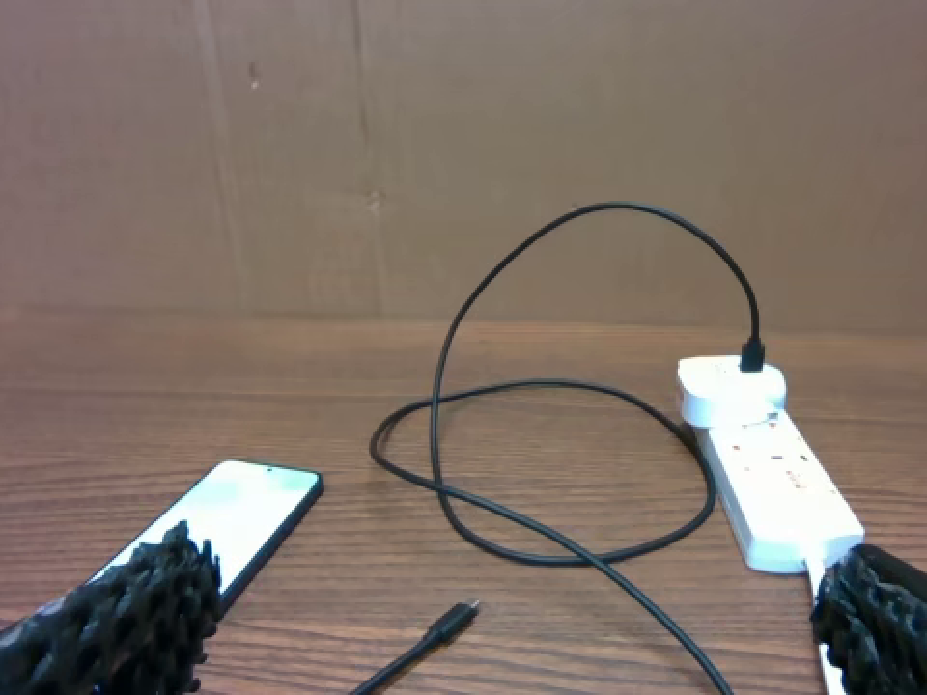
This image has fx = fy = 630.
How far does the camera sit from the phone at (246, 502)?
A. 14.7 inches B. 27.7 inches
Answer: A. 14.7 inches
Does the phone at (246, 502) sit on the left-hand side of the gripper in this picture?
A. Yes B. No
Answer: A. Yes
